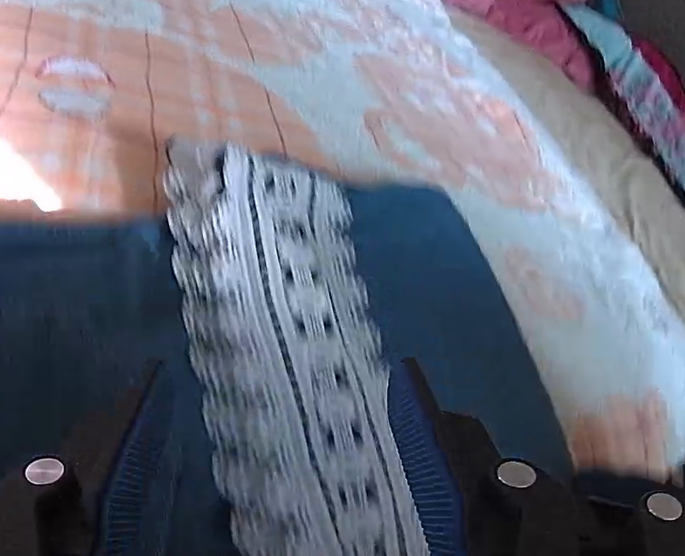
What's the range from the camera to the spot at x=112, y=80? 24.6 cm
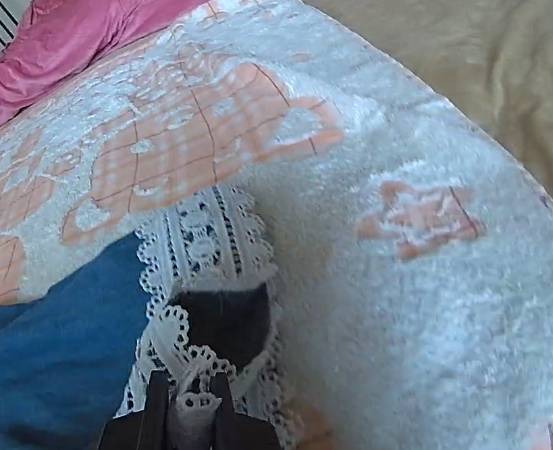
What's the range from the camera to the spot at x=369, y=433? 14.5 cm
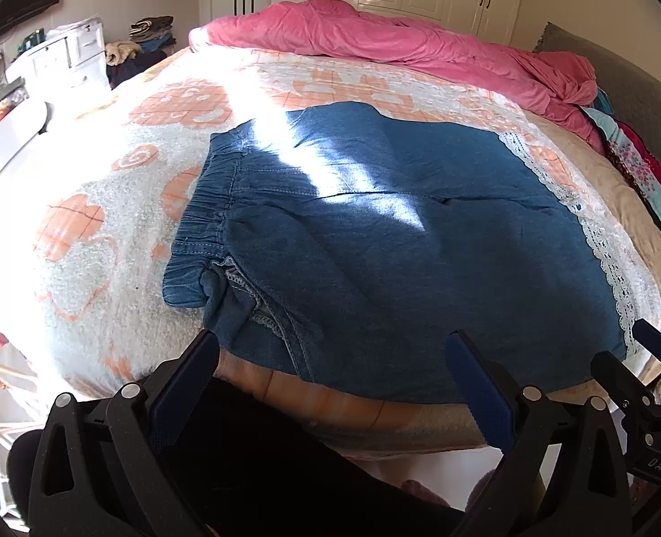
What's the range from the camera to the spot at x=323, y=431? 16.4 cm
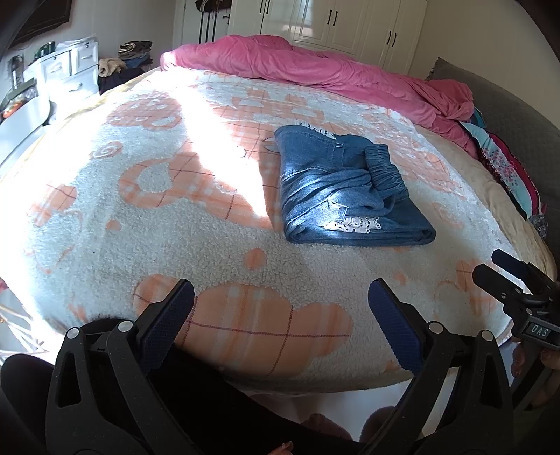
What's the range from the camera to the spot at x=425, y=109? 72.5 cm
